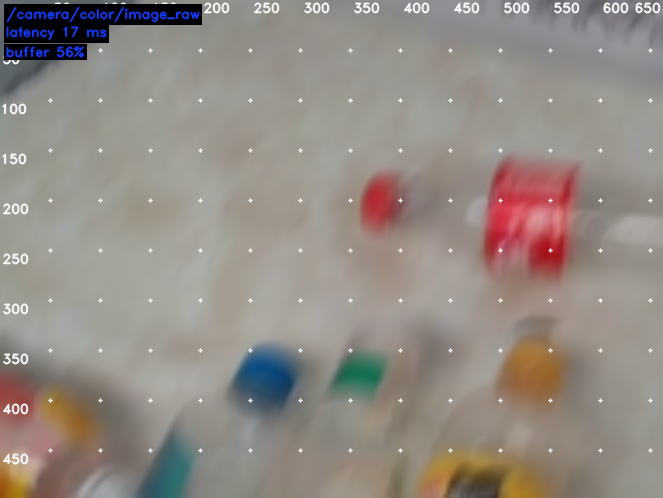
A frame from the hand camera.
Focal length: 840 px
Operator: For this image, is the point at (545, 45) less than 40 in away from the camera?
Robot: Yes
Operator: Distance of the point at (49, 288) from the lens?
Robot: 22.4 in
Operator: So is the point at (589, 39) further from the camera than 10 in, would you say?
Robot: Yes
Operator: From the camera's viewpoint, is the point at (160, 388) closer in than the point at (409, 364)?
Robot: No
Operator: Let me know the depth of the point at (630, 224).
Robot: 17.9 in
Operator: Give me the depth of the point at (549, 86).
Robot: 24.7 in
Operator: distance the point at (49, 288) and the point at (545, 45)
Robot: 15.9 in
